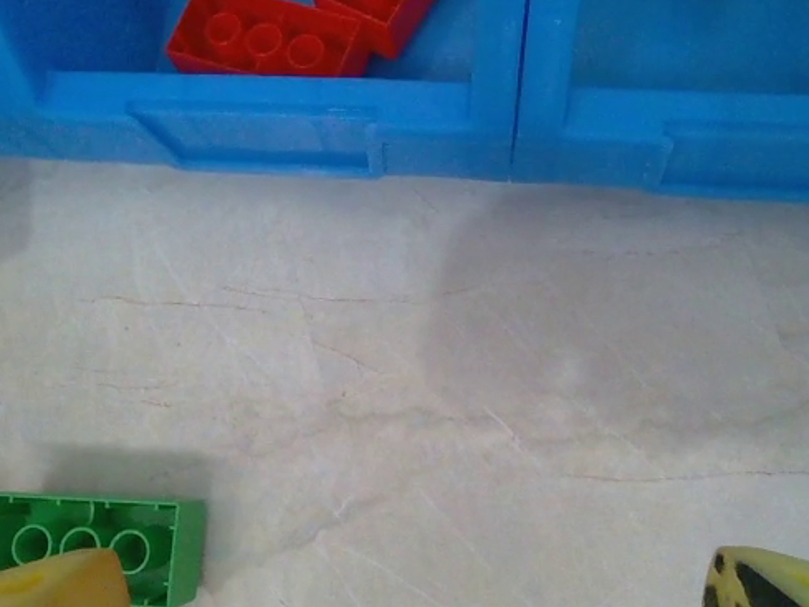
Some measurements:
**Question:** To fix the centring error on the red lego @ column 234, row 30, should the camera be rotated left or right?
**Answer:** left

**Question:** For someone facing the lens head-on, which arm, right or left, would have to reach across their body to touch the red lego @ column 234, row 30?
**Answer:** left

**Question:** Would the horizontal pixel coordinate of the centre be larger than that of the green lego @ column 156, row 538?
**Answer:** yes

